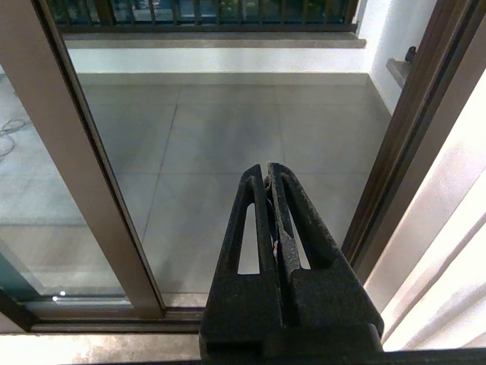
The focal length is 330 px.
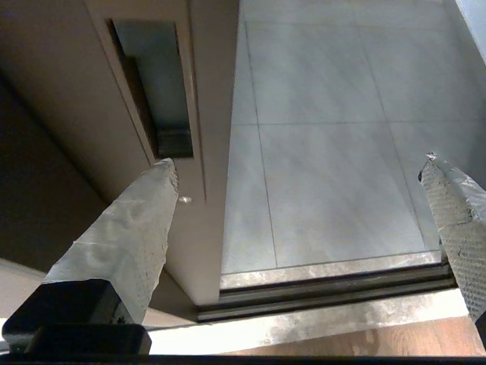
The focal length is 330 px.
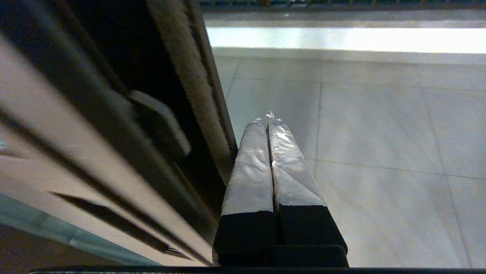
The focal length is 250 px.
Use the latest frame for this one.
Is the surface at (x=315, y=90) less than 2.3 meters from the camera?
Yes.
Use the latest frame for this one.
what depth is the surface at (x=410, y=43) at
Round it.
Somewhere near 1.50 meters.
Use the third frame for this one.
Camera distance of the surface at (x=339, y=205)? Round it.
Roughly 1.15 meters.
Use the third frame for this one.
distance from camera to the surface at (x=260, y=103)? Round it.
I'd say 1.54 meters.
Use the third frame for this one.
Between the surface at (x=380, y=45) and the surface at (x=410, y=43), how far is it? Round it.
Just about 0.17 meters.
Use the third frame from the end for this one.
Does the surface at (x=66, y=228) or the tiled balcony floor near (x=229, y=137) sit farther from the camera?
The tiled balcony floor near (x=229, y=137), it's more distant.
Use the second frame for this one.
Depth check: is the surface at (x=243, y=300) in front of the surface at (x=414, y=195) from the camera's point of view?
Yes.
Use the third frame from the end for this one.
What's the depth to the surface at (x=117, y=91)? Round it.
Estimated at 1.99 meters.
